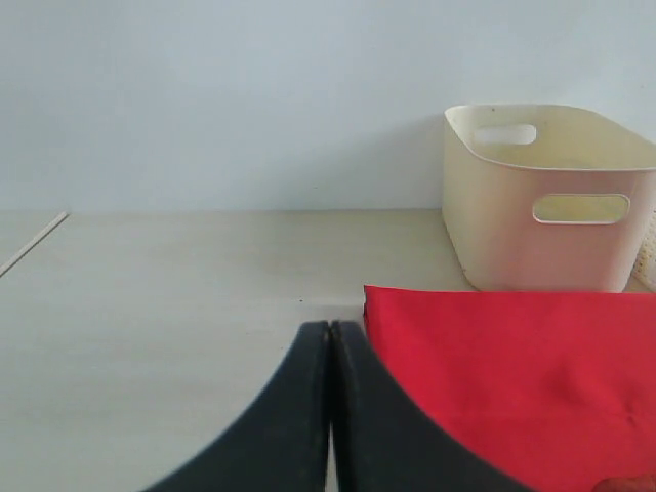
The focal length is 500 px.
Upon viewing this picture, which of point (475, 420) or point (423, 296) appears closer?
point (475, 420)

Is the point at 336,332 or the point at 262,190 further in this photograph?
the point at 262,190

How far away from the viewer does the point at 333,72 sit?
0.624 meters

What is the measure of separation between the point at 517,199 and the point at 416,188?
0.241 meters

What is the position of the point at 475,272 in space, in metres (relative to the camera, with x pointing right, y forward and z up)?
(0.153, 0.521, -0.050)

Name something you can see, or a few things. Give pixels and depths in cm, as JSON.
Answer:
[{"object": "desk", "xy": [155, 309], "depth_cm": 49.4}]

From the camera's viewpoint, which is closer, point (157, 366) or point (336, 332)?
point (336, 332)

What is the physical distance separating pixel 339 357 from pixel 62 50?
0.656 metres

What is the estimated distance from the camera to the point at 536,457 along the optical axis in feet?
1.087

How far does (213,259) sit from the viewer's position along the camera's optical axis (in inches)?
22.92

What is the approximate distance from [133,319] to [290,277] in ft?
0.528

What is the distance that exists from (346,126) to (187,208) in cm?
24.8

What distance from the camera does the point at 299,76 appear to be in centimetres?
62.6

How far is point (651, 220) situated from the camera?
1.629 ft

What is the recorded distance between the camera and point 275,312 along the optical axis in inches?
19.12

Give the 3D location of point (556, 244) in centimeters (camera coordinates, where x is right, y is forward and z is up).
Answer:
(21.3, 47.2, -2.0)

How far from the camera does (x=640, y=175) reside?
0.429 m

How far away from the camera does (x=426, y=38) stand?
1.992ft
